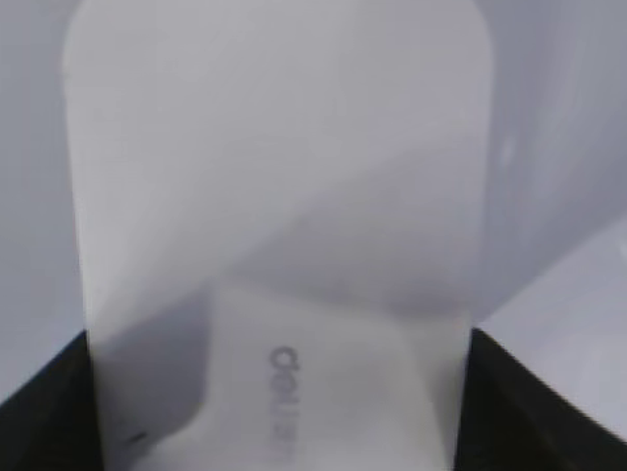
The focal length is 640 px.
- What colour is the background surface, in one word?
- Grey
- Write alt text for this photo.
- A blurry close-up of a pale, rounded rectangular object with faint lettering near the bottom, against a light grey background.
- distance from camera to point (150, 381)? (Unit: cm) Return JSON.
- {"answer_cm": 10}
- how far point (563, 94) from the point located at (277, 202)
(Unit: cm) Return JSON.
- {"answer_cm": 7}
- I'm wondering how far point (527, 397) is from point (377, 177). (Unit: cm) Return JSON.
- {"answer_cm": 4}
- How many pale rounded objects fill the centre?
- One
